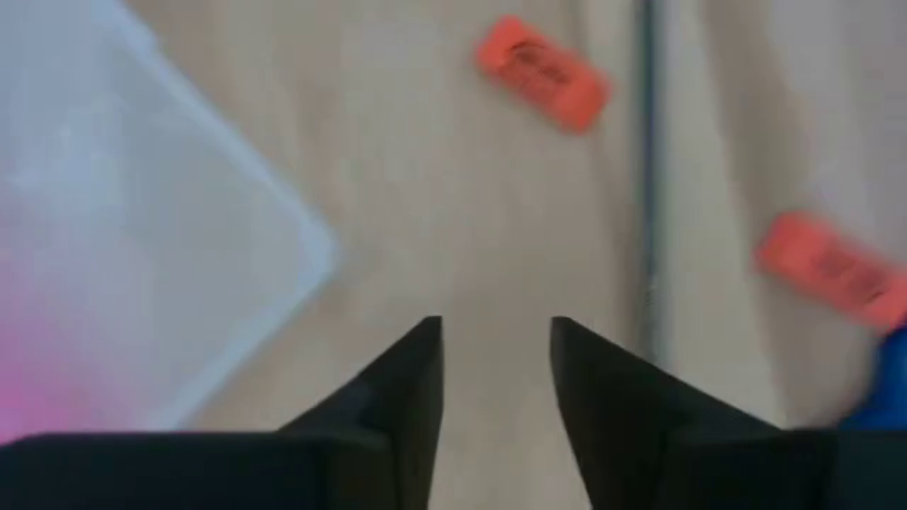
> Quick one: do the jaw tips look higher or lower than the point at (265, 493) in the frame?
higher
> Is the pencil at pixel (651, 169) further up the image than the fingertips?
yes
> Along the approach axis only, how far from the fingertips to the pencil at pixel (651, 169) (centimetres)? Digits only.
7.3
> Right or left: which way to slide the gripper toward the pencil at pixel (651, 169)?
right
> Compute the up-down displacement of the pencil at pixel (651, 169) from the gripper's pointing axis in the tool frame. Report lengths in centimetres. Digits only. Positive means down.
-2.9
